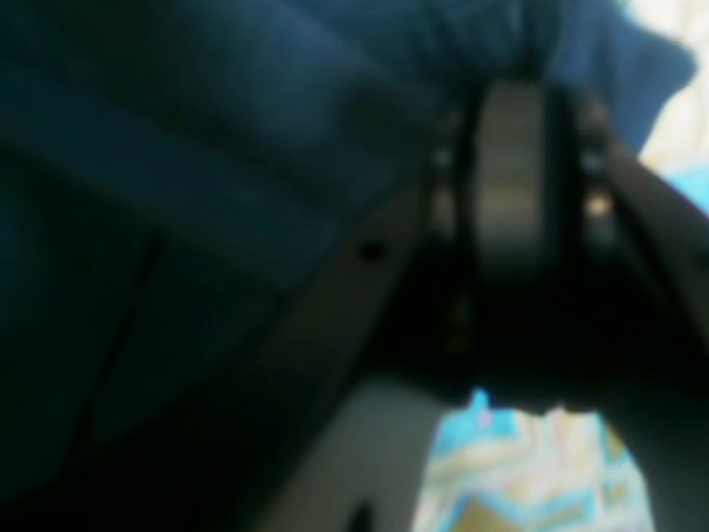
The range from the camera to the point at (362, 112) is 158 mm.
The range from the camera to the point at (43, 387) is 174 mm.
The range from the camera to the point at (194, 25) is 156 mm.
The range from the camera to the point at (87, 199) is 164 mm.
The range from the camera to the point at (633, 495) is 192 mm.
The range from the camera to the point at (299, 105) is 159 mm.
